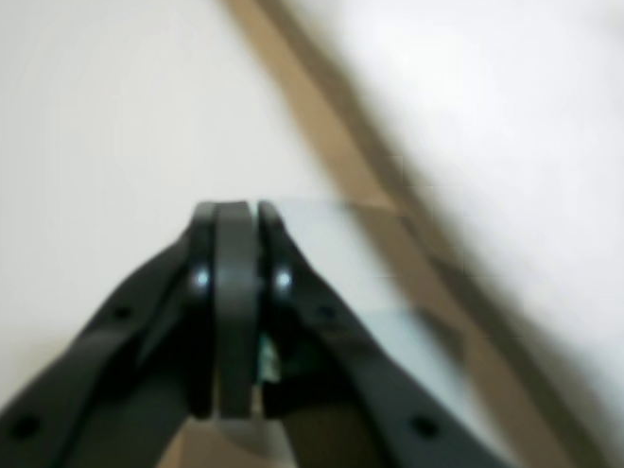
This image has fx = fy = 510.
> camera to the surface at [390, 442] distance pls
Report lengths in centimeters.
6.2 cm
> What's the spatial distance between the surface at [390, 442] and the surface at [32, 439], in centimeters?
4.3 cm
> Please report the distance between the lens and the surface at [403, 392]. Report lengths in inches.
2.8 in
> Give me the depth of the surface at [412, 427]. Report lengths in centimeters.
6.6 cm
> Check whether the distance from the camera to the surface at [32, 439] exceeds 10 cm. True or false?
False
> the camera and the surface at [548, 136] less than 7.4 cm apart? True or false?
False
